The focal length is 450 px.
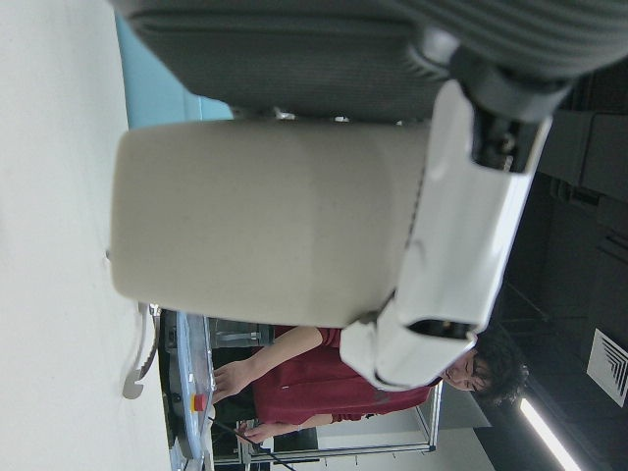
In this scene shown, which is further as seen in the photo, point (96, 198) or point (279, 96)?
point (96, 198)

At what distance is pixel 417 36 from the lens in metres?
0.072

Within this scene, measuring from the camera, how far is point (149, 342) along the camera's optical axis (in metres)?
0.596

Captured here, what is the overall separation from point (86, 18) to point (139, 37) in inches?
16.89

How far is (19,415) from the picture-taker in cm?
30.7

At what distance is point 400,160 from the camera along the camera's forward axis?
0.102 m

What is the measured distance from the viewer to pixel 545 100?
6.7 centimetres

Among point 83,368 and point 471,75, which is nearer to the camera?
point 471,75

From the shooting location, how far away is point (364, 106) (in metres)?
0.097

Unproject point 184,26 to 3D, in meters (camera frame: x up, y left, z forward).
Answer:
(0.035, 0.022, 0.077)

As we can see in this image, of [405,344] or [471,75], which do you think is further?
[405,344]

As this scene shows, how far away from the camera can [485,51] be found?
0.062 m

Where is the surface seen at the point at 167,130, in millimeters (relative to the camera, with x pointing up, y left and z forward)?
(26, 37, 112)

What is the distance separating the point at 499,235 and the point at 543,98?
0.023 metres

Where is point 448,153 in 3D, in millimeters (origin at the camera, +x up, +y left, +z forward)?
(13, -22, 76)

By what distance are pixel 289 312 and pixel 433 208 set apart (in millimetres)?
43

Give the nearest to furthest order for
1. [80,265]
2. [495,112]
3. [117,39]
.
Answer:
1. [495,112]
2. [80,265]
3. [117,39]

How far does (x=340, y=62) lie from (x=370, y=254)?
4.1cm

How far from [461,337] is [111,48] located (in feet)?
1.716

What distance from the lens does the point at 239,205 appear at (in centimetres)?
10.1

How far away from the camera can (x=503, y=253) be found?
0.273ft

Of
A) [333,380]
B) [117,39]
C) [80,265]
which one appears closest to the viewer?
[80,265]
